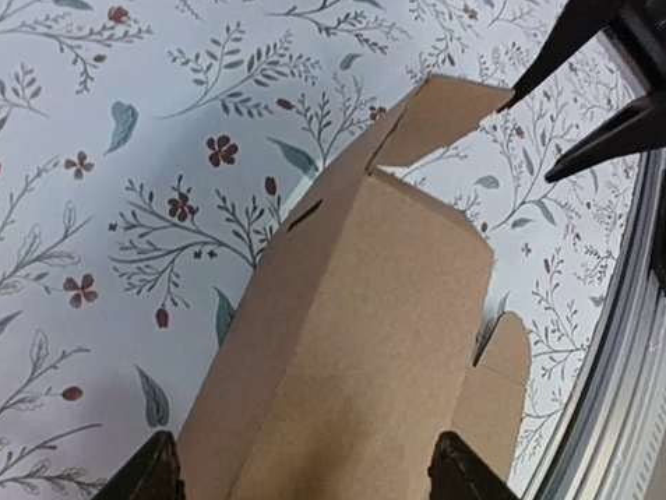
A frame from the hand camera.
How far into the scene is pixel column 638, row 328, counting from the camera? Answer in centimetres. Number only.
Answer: 38.8
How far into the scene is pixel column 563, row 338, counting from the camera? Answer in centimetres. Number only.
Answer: 31.9
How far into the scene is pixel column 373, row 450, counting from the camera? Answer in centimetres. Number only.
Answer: 11.7
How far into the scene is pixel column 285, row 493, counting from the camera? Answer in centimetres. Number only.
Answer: 10.5
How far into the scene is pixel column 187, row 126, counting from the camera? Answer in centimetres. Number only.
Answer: 21.4
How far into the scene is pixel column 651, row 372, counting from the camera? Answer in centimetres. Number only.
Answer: 38.4
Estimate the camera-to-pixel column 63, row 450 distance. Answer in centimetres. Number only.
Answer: 15.5
